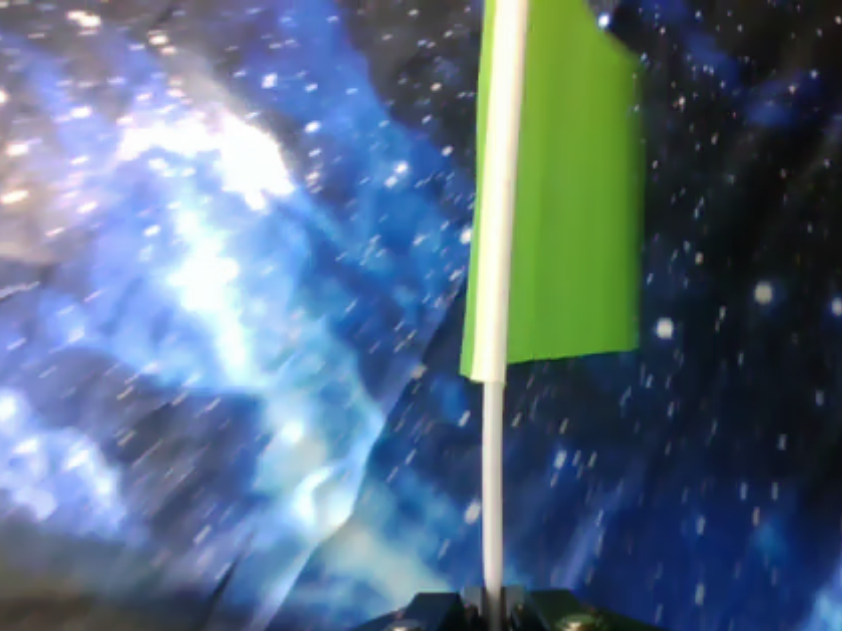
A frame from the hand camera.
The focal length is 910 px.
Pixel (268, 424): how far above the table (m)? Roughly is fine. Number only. 0.00
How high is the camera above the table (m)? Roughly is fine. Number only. 0.48
